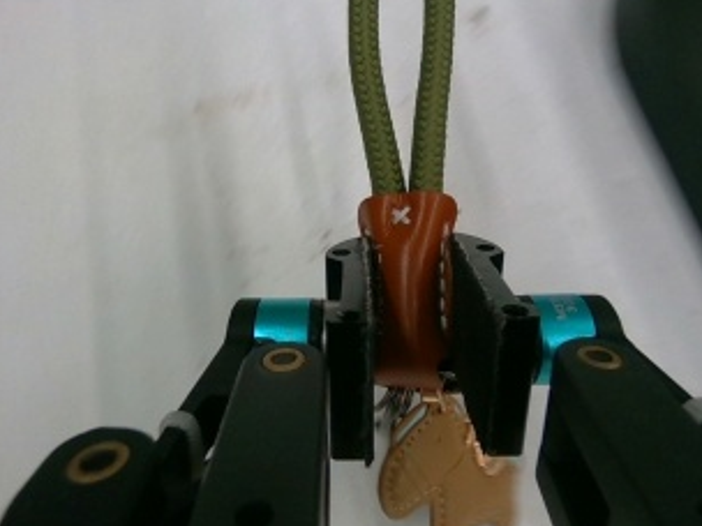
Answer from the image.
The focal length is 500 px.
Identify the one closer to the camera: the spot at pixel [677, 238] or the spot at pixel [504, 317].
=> the spot at pixel [504, 317]
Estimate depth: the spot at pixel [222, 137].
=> approx. 181 mm
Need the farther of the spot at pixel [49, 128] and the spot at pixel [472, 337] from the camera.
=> the spot at pixel [49, 128]
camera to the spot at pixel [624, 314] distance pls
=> approx. 161 mm
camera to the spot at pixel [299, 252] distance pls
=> approx. 168 mm
